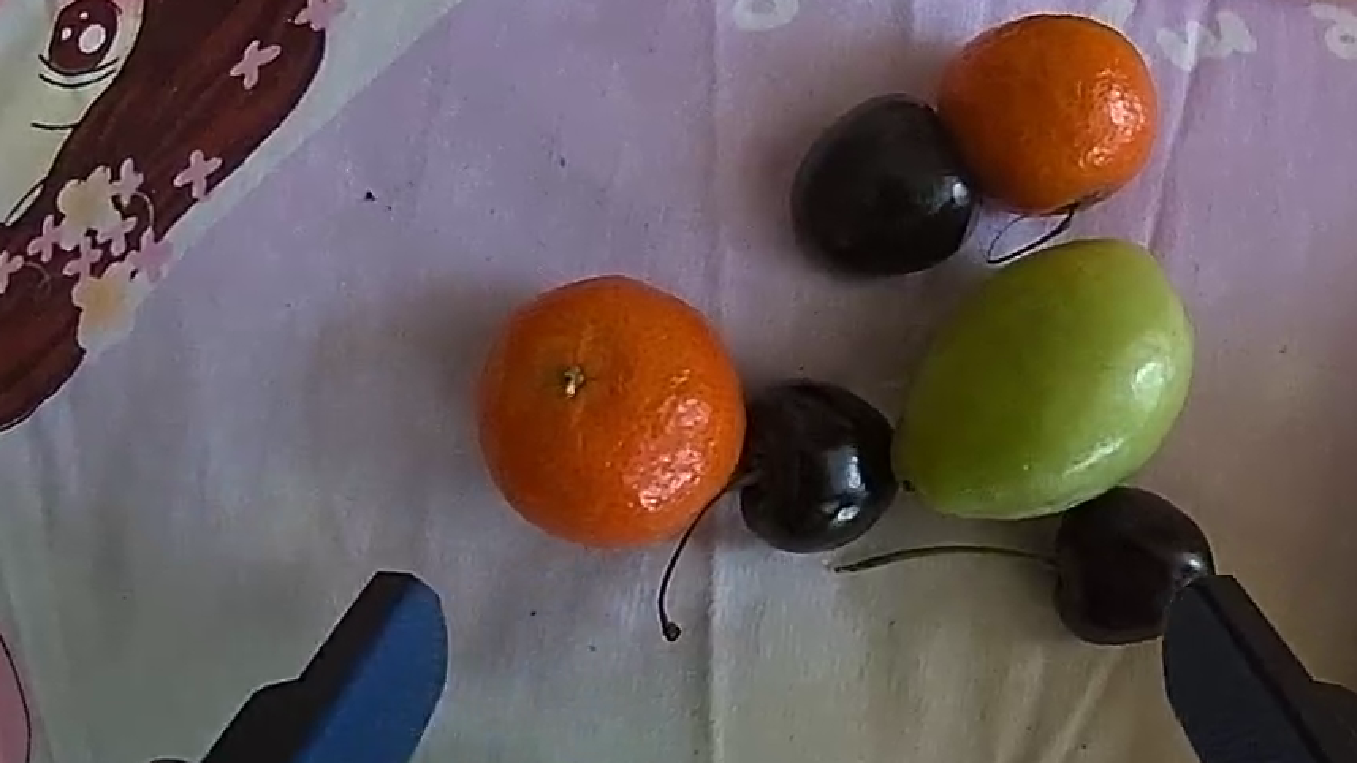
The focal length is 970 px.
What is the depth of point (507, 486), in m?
0.135
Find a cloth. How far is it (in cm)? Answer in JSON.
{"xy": [51, 208], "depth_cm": 15.9}
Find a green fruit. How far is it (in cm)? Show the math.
Pixel: (1053, 385)
Edges: (985, 281), (1093, 496)
Span in pixels = √((1093 − 985)² + (496 − 281)²) = 241 px
Actual span ≈ 3.7 cm
Depth = focal length × actual span ÷ span in pixels = 970 × 3.7 ÷ 241 = 14.9 cm
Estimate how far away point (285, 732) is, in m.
0.078
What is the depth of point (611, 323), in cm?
13.5
